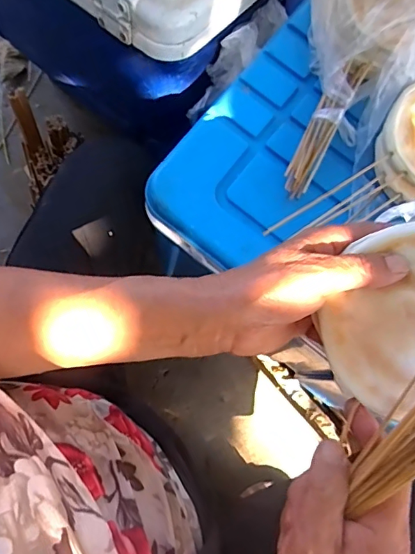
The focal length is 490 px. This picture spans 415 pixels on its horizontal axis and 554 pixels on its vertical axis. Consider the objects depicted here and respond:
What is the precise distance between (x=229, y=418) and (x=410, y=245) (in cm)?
63.2

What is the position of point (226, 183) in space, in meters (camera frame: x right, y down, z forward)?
(0.019, -0.096, 0.505)

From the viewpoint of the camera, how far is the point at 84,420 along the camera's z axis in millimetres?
352

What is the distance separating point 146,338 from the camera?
0.30m

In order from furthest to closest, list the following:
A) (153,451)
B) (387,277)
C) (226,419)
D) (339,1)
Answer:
(226,419)
(339,1)
(153,451)
(387,277)

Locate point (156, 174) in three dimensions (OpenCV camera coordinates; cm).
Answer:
(-5.3, -10.7, 50.7)

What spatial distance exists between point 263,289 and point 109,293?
0.307 feet

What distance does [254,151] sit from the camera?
517mm

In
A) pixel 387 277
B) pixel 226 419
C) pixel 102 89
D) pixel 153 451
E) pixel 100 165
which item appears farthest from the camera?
pixel 226 419

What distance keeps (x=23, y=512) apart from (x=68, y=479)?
0.153ft

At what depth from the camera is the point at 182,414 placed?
34.35 inches

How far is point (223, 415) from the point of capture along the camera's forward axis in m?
0.86

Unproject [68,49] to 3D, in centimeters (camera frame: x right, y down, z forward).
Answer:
(-20.3, -33.1, 70.5)

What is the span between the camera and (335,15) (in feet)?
1.58

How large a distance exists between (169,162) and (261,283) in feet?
0.88

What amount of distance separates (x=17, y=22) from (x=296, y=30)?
0.47 m

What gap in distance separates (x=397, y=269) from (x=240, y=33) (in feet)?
1.30

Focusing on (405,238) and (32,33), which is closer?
(405,238)

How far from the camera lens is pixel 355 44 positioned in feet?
1.56

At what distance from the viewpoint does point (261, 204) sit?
50.3 centimetres

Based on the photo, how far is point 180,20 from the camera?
516mm

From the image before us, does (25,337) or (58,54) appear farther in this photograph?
(58,54)

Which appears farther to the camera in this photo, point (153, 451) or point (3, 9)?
point (3, 9)
